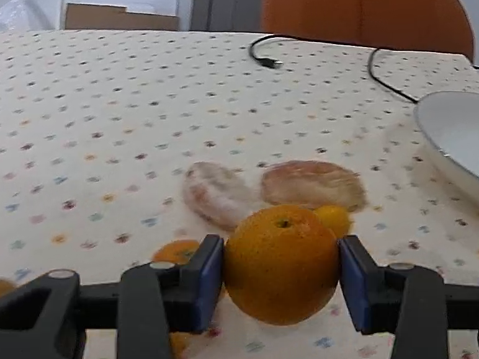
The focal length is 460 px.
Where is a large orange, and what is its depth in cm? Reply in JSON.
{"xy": [281, 265], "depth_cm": 13.0}
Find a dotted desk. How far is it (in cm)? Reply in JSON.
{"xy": [72, 119], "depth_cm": 35.2}
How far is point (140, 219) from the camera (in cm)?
26.6
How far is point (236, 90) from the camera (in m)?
0.45
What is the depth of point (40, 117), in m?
0.35
